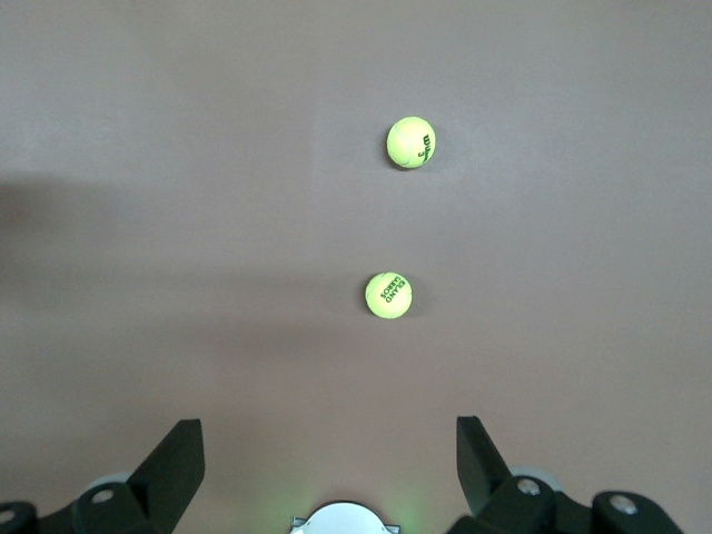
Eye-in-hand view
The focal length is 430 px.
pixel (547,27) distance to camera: 605 mm
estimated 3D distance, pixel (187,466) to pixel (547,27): 699 mm
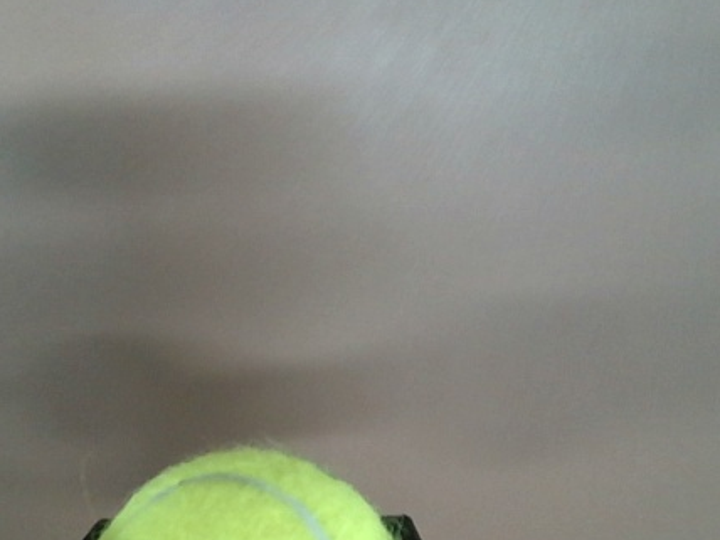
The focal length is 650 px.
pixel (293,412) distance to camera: 251 mm
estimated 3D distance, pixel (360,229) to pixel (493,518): 137 mm
